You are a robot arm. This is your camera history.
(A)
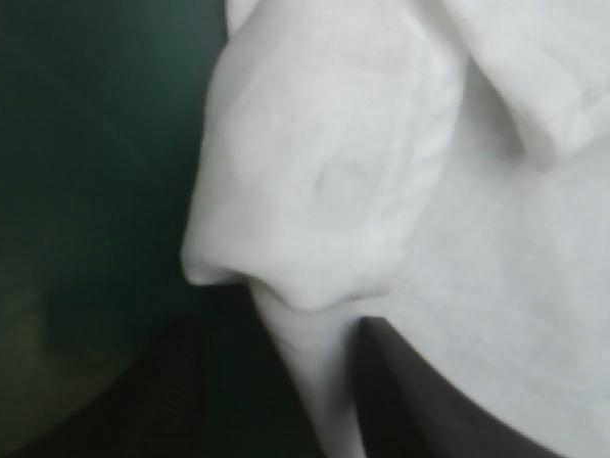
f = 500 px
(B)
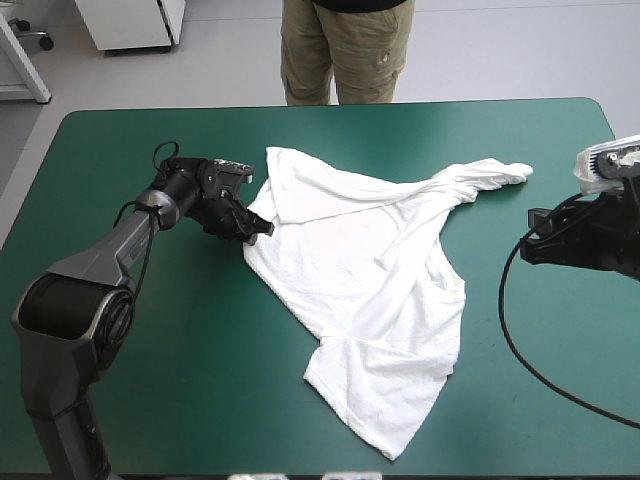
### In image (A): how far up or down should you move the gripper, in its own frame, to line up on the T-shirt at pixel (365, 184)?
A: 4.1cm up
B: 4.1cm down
A

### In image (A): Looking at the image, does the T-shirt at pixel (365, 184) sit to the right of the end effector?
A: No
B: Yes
B

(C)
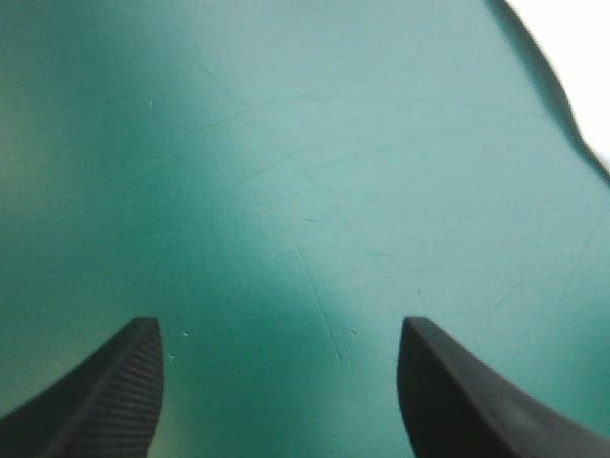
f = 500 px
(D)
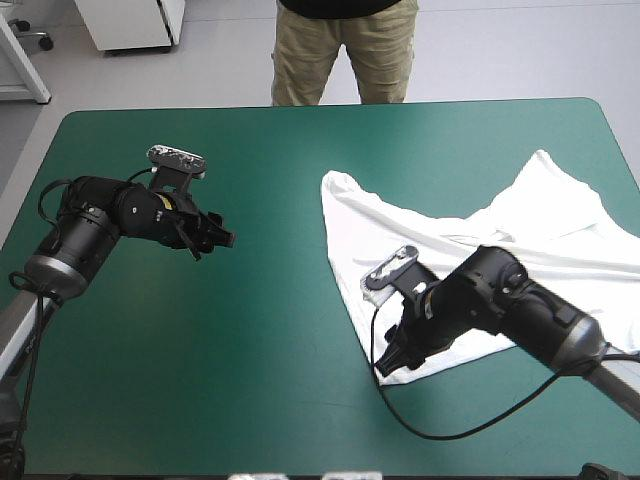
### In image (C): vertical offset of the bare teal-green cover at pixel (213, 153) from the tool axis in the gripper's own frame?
0.6cm up

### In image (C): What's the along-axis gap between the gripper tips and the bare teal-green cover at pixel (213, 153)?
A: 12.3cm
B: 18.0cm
B

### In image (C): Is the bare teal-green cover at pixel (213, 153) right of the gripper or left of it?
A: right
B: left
B

